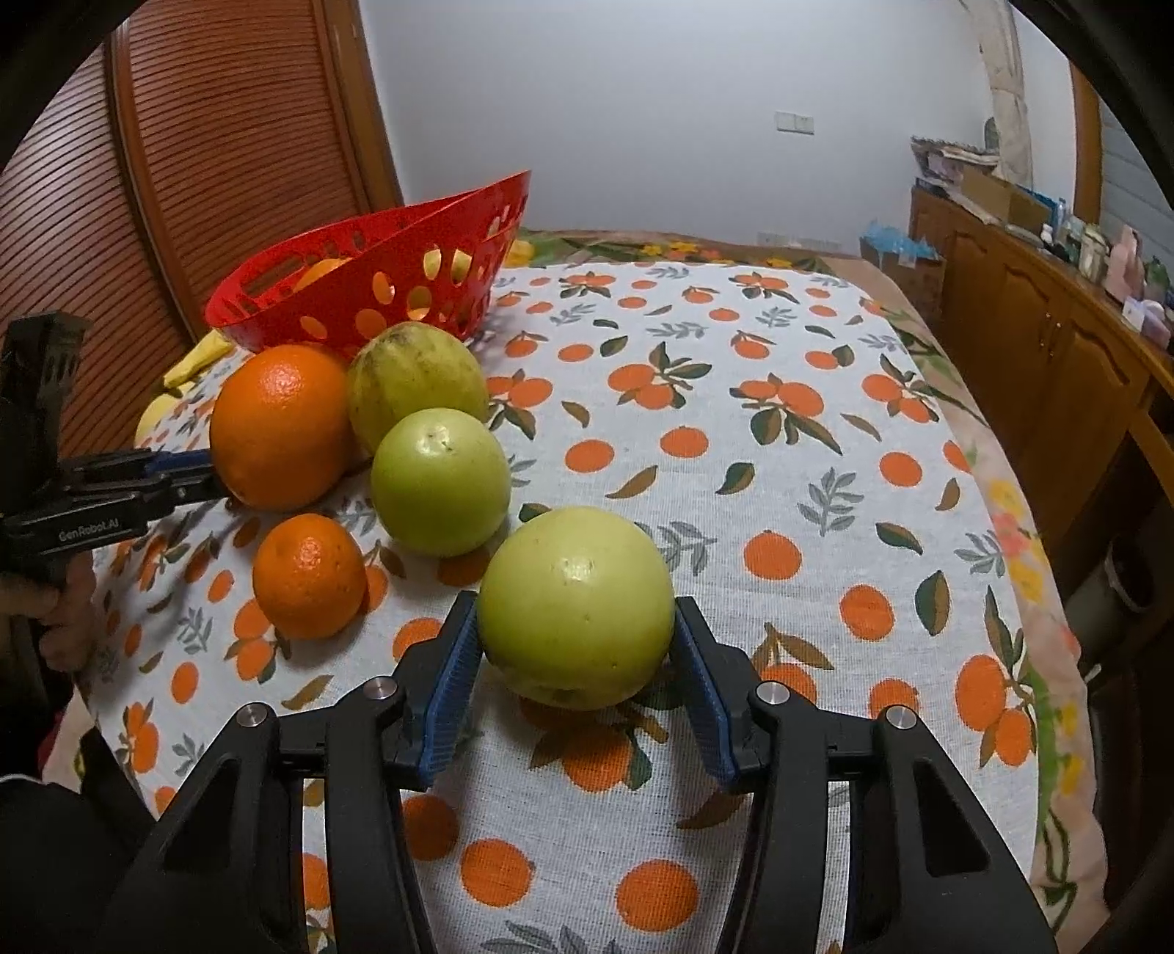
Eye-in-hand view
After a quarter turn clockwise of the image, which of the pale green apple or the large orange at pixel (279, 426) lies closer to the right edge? the large orange
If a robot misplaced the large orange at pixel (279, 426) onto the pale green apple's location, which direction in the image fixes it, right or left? left
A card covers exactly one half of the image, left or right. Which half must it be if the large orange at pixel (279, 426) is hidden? left
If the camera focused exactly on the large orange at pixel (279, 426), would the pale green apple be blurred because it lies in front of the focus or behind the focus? in front of the focus
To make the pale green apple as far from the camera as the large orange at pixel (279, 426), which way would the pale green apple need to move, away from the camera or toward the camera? away from the camera
